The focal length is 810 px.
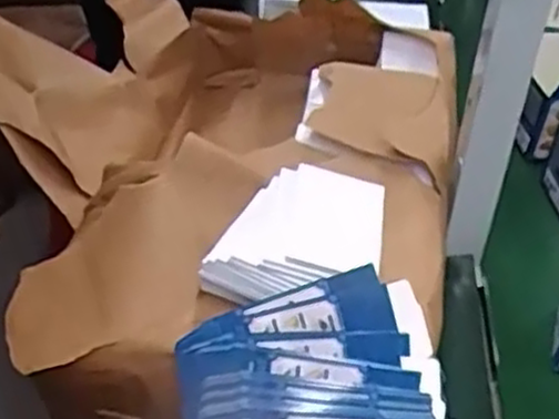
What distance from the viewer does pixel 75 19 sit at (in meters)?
1.72

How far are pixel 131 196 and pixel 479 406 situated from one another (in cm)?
36.3

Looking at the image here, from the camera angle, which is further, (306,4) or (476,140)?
(306,4)

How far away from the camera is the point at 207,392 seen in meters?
0.56

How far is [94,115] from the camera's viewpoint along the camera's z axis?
36.14 inches

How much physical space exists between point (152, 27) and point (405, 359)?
1.790ft

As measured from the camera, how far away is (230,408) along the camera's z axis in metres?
0.56

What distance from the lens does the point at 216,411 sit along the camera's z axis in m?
0.56

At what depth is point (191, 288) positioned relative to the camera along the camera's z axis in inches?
26.10

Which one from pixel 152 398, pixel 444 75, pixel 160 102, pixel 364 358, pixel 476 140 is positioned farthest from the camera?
pixel 160 102

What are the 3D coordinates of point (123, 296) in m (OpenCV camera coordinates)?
(-0.126, 0.071, 0.651)

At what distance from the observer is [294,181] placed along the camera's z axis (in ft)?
2.21

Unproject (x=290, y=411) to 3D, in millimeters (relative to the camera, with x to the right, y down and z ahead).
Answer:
(7, 140, 553)

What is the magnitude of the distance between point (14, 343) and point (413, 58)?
0.54 metres

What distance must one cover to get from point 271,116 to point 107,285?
382 millimetres

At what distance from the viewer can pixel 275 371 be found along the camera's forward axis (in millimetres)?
572

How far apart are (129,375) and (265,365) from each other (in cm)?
11.6

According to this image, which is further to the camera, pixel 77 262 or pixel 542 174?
pixel 542 174

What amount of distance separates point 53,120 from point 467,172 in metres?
0.45

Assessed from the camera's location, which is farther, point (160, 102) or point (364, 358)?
point (160, 102)

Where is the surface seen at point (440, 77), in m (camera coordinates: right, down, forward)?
(0.168, -0.138, 0.855)

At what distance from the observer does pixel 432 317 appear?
65.0 cm

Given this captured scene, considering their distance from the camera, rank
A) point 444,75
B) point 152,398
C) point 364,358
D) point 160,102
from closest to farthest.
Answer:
point 364,358 < point 152,398 < point 444,75 < point 160,102
